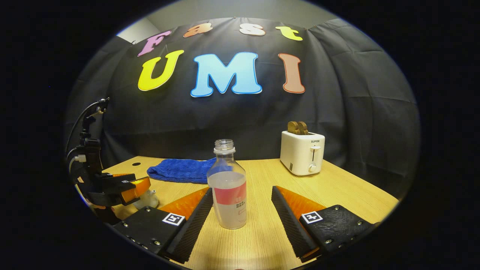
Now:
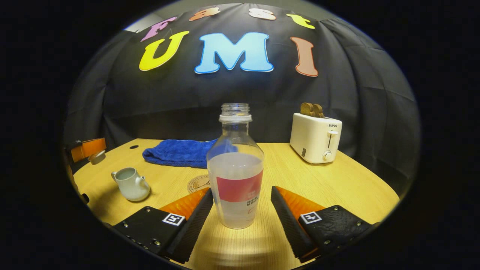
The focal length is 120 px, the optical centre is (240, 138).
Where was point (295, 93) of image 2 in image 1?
[283, 112]
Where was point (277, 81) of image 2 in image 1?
[266, 101]
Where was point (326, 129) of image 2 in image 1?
[309, 145]
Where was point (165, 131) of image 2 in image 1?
[165, 150]
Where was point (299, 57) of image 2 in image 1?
[286, 74]
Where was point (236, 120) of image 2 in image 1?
[225, 153]
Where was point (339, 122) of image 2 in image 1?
[322, 137]
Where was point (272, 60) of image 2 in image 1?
[261, 81]
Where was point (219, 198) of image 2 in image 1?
[216, 202]
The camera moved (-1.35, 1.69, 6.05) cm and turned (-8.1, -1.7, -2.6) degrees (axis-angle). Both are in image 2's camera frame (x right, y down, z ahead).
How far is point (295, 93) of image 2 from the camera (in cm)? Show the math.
Match in image 1: (283, 112)
Lens distortion: too large to triangulate
Estimated depth ~ 50.6 cm
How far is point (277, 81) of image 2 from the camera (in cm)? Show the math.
Match in image 1: (266, 101)
Lens distortion: too large to triangulate
Estimated depth ~ 49.3 cm
